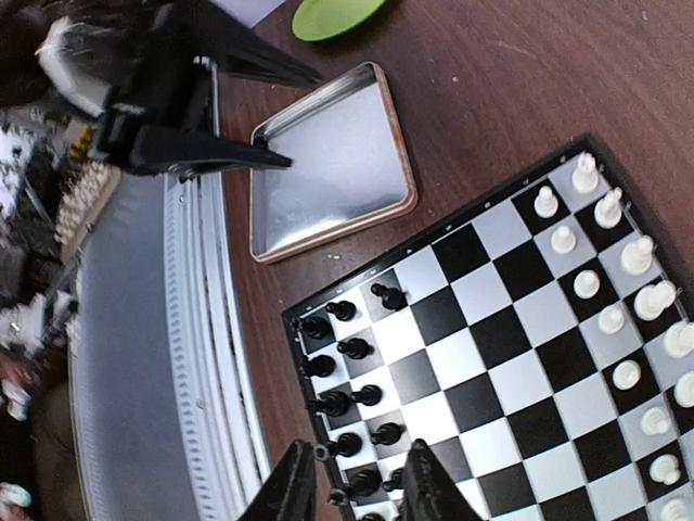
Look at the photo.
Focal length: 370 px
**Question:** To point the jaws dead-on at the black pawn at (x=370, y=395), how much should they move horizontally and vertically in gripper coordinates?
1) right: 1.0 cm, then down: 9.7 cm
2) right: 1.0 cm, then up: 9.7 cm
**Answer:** 1

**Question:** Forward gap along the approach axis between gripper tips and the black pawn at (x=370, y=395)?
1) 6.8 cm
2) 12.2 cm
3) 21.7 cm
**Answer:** 2

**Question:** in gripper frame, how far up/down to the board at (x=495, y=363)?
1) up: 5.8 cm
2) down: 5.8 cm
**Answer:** 2

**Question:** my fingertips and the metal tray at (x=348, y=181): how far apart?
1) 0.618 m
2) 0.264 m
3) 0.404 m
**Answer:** 2

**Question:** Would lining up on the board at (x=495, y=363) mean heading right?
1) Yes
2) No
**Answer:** 1

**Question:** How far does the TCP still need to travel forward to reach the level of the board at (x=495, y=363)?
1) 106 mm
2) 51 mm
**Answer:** 1

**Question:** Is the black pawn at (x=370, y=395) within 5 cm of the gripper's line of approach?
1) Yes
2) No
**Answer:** 2

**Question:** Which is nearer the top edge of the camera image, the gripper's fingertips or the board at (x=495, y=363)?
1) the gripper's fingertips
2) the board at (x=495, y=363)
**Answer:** 2

